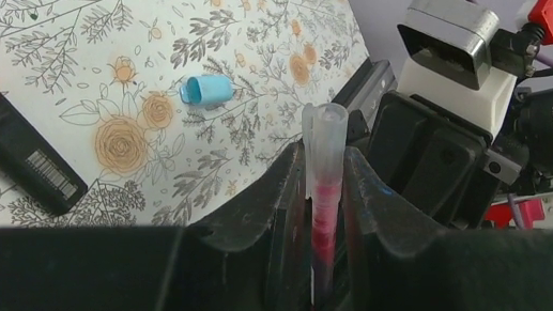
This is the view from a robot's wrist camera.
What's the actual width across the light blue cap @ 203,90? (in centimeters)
2.4 cm
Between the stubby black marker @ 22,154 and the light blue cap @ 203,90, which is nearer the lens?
The stubby black marker
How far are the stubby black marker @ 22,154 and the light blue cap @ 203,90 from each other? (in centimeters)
14.1 cm
